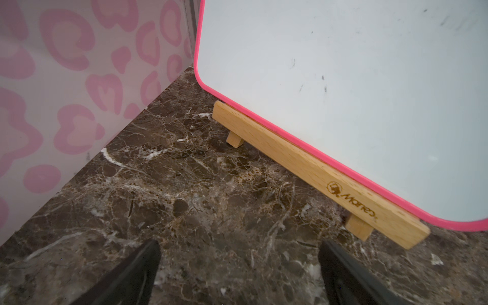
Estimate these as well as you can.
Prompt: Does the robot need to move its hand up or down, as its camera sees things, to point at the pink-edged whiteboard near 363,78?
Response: up

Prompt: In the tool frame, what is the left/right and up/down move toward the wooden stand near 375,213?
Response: 9.4 centimetres to the right, then 0.0 centimetres up

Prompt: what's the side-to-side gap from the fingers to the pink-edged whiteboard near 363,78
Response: 7.7 centimetres to the right

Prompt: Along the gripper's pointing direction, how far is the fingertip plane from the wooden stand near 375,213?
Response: 2.4 centimetres

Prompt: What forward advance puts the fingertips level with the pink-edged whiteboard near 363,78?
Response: 5.0 centimetres

